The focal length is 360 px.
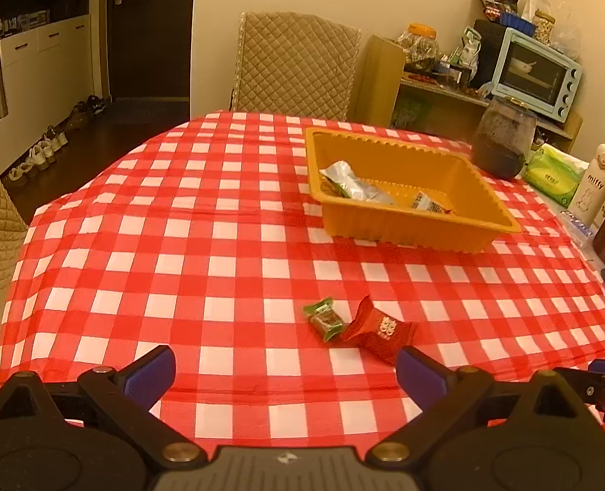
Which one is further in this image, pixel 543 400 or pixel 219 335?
pixel 219 335

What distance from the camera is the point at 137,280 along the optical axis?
0.329 m

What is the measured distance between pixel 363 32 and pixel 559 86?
0.875 m

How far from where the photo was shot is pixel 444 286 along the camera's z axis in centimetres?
38.9

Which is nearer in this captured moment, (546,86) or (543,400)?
(543,400)

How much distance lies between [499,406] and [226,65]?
1540 mm

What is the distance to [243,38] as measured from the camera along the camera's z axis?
1.075 metres

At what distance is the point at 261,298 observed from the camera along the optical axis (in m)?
0.339

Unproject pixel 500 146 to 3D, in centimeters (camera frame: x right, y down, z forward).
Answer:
(40.7, -20.6, 63.5)

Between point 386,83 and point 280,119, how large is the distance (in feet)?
2.157

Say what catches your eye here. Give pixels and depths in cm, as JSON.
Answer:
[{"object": "red wrapped snack", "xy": [380, 330], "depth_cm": 29.5}, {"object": "small green wrapped candy", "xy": [324, 319], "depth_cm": 31.2}, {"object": "orange tray", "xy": [401, 232], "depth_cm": 41.4}]

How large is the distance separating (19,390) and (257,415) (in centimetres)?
20.4

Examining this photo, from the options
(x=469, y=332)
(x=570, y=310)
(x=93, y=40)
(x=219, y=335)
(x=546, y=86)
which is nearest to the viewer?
(x=219, y=335)

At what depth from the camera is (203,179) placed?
486mm

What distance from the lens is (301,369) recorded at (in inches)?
11.13

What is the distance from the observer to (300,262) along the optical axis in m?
0.384

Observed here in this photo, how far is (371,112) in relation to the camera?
1321 millimetres

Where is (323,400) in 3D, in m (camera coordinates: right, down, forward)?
(0.018, 0.121, 0.264)
